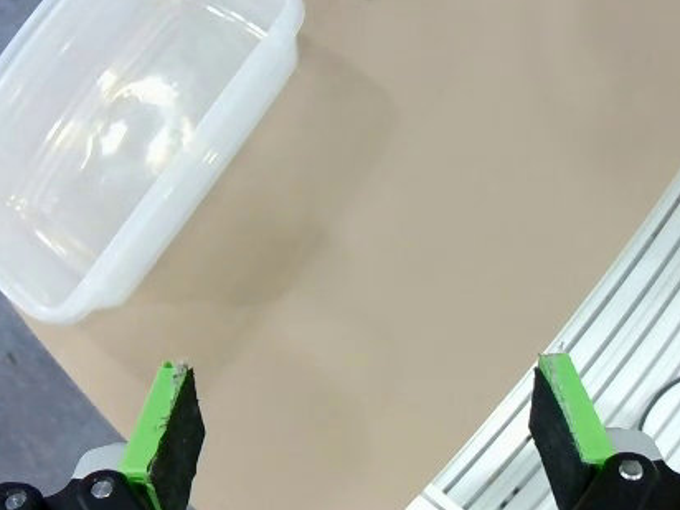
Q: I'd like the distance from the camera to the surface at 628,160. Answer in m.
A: Depth: 0.491 m.
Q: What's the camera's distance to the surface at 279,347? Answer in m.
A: It's roughly 0.505 m from the lens.
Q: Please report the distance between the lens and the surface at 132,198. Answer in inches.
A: 20.8 in from the camera.
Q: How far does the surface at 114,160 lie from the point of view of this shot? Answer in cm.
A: Its depth is about 53.6 cm.
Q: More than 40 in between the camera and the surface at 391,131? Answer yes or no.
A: no
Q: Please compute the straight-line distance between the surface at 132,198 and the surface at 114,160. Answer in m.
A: 0.044 m or so.
